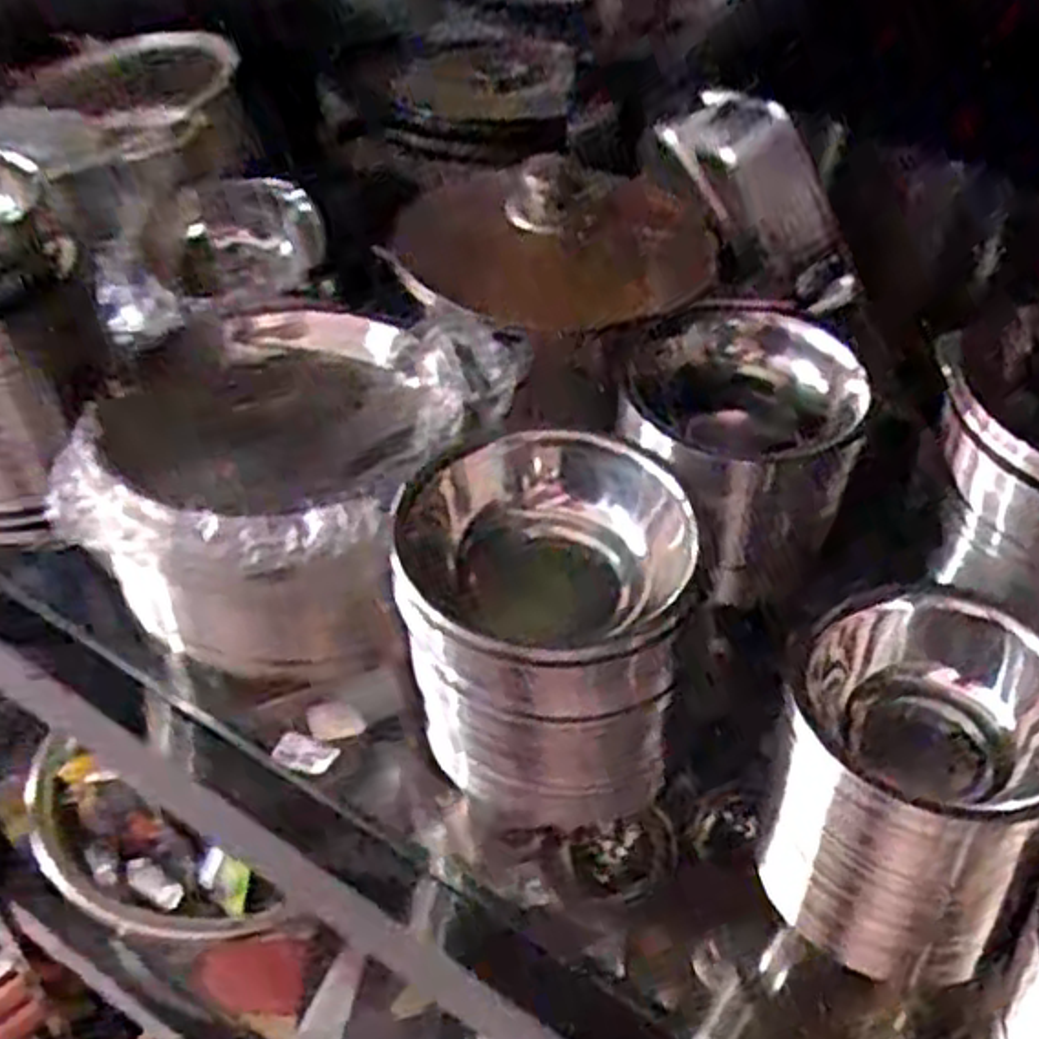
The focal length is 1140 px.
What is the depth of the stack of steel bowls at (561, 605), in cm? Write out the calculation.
Endpoints: (544, 429), (544, 829)
Real span ≈ 17.8 cm
Span in the image = 829 - 429 = 400 px
Distance from the camera = focal length × real span / span in the image = 1140 × 17.8 / 400 = 50.7 cm
